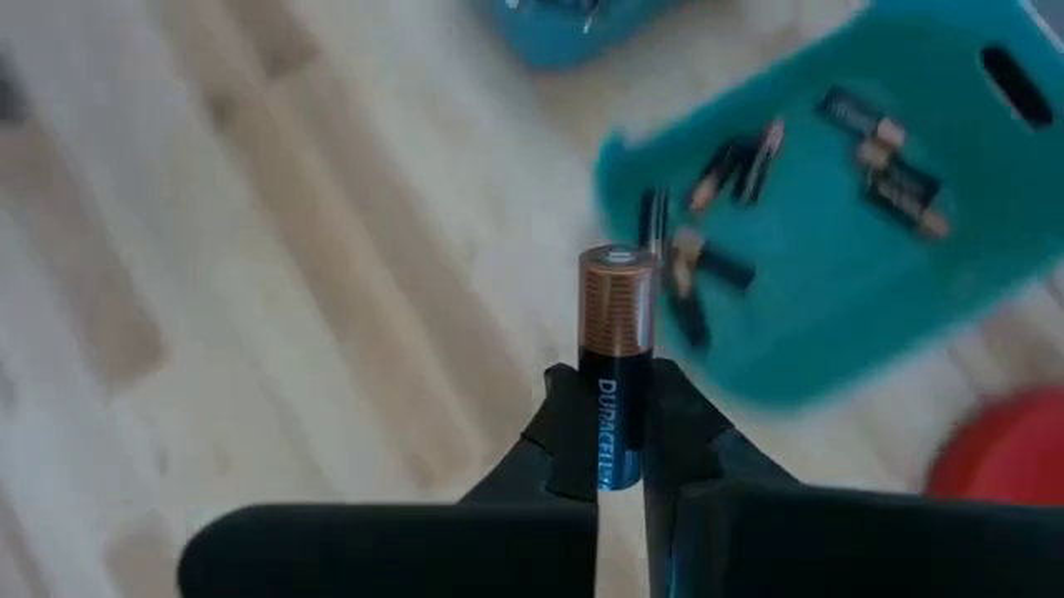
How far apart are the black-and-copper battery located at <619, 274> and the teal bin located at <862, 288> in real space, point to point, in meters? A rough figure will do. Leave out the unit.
0.26
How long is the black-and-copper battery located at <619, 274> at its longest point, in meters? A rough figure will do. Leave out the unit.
0.04
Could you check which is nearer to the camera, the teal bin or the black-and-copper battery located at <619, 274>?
black-and-copper battery
